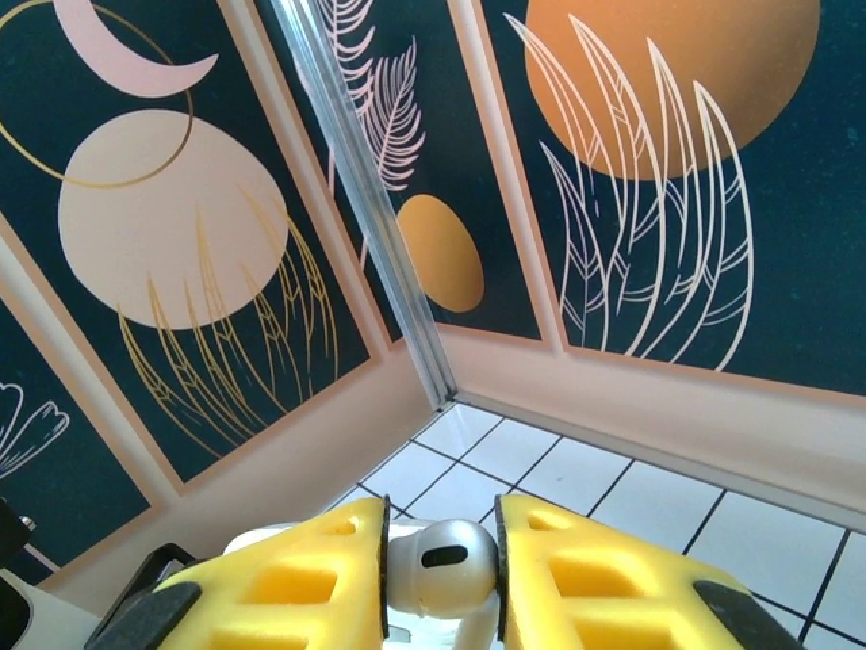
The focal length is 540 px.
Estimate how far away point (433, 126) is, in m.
0.629
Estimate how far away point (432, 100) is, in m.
0.610
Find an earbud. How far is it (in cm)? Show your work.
Location: (443, 565)
Edges: (441, 522), (441, 618)
Apparent size = 618 - 522 = 96 px
Actual size ≈ 1.5 cm
Distance from the camera = focal length × actual size / apparent size = 540 × 1.5 / 96 = 8.4 cm
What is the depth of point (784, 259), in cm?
42.0
